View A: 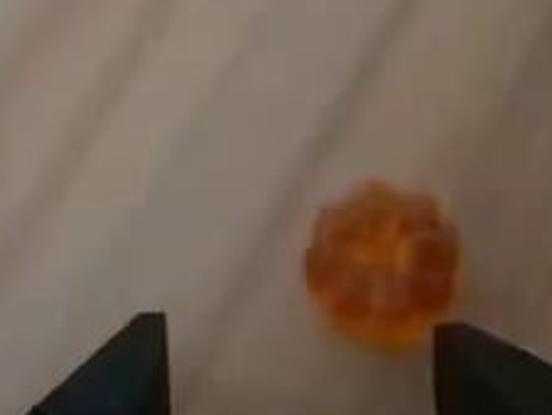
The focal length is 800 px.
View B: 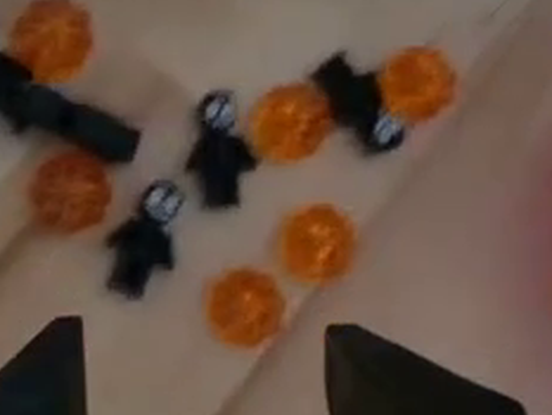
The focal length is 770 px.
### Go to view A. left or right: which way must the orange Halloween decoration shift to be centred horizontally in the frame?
Left

